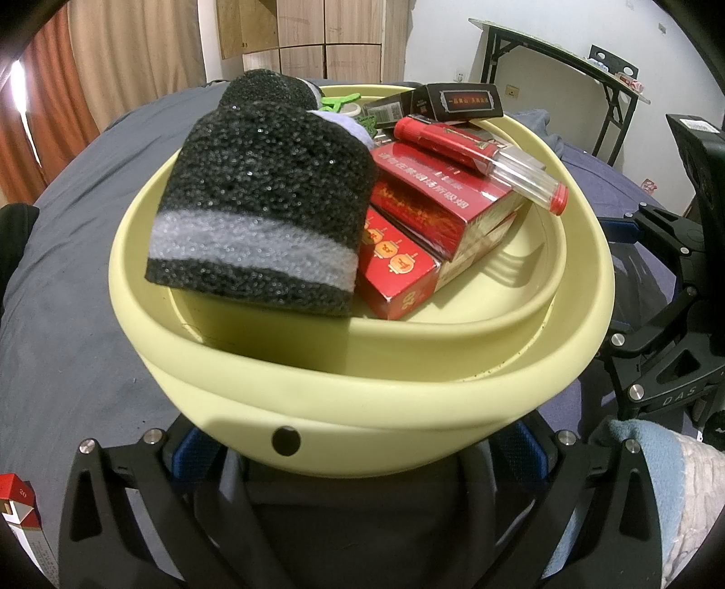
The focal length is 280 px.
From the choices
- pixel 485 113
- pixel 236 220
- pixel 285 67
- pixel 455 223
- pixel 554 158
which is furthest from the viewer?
pixel 285 67

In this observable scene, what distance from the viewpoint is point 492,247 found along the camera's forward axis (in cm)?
12.0

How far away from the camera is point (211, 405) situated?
5.8 centimetres

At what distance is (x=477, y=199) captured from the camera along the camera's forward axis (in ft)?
0.27

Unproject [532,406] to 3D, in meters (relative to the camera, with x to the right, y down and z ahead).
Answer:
(0.042, 0.027, 0.053)

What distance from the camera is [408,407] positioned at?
52mm

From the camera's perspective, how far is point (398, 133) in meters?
0.10

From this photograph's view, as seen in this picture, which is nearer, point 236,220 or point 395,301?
point 236,220

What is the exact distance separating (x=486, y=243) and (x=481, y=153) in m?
0.04

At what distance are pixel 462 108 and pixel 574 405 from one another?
0.489ft

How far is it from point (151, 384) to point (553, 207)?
0.18m

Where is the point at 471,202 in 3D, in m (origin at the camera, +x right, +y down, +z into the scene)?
(0.037, -0.031, 0.082)

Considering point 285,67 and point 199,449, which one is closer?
point 199,449

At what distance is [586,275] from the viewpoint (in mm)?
86

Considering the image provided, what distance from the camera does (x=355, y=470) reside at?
0.06m

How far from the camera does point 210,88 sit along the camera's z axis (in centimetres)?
34.0

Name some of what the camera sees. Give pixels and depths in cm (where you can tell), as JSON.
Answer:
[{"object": "folding table", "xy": [567, 59]}, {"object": "pale yellow basin", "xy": [362, 398], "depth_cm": 5.2}, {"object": "red-and-white cigarette pack", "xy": [17, 512]}, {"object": "black-and-grey foam block", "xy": [263, 204]}, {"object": "dark box", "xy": [461, 101], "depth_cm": 9.9}, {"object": "red lighter", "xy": [480, 158], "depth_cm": 8.3}]

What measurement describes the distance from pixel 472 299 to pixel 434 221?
0.04 meters
